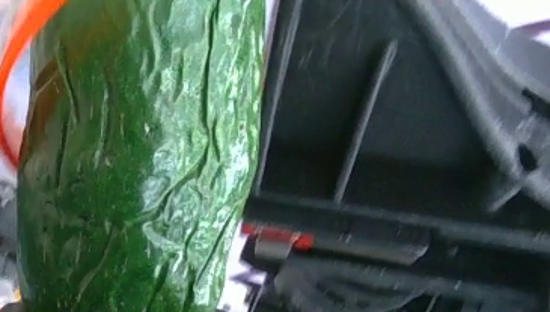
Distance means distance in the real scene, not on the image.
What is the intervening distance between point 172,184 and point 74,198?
0.017 metres

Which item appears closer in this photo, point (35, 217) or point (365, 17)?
point (35, 217)

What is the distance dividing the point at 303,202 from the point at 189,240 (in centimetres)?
6.6

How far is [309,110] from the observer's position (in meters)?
0.163

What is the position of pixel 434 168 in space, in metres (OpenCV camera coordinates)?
(0.040, 0.004, 0.180)

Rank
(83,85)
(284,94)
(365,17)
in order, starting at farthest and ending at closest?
(284,94) > (365,17) > (83,85)

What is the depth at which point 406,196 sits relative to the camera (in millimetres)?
178

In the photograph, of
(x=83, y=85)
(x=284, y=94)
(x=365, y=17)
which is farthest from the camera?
(x=284, y=94)

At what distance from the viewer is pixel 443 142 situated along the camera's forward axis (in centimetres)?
17.1

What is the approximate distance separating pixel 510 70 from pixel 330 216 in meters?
0.055

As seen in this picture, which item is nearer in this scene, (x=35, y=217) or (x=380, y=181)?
(x=35, y=217)

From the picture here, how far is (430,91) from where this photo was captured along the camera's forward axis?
0.514 feet

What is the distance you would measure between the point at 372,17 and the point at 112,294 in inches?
2.95

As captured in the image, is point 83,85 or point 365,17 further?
point 365,17

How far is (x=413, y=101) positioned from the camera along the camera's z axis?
0.524 feet

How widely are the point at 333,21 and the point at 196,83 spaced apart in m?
0.042

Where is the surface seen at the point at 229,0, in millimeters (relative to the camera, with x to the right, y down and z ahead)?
(-8, -25, 108)

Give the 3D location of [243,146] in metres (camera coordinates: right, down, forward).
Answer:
(-0.006, -0.002, 0.117)

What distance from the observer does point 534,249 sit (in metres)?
0.186

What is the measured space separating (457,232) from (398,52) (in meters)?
0.059

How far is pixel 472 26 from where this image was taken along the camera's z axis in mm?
155

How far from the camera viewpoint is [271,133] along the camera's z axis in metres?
0.170

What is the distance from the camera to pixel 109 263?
0.365 ft
